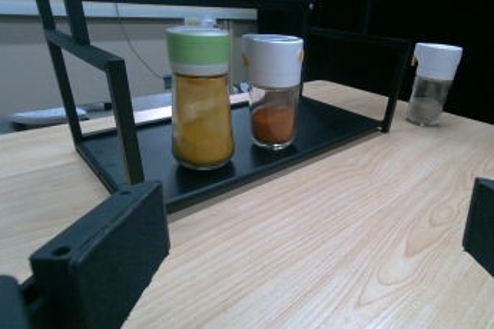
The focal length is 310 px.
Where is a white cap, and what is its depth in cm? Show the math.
Pixel: (437, 56)
Edge pixels: (415, 58), (457, 64)
Apparent size = sqrt((457 - 415)**2 + (64 - 58)**2) = 42 px
Real size ~ 6.8 cm
Depth = focal length * real size / apparent size = 310 * 6.8 / 42 = 50.2 cm
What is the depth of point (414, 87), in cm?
56.6
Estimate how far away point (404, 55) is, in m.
0.470
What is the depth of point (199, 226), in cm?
28.5
